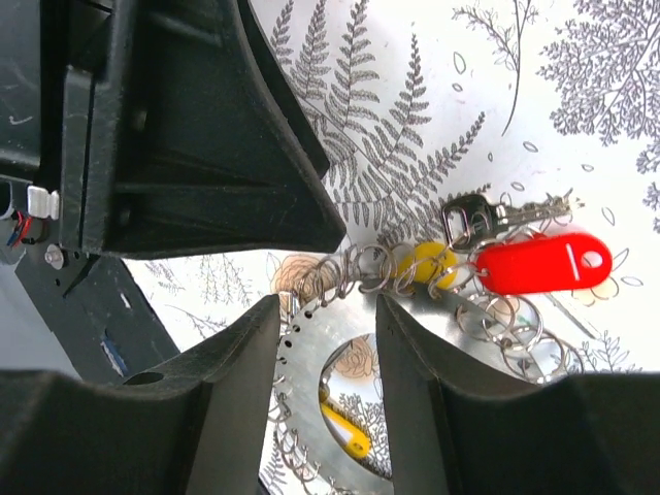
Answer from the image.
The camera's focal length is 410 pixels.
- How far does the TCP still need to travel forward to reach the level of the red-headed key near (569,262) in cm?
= 1
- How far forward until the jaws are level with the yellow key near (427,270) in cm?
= 3
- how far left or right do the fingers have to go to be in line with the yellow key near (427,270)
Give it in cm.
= 5 right
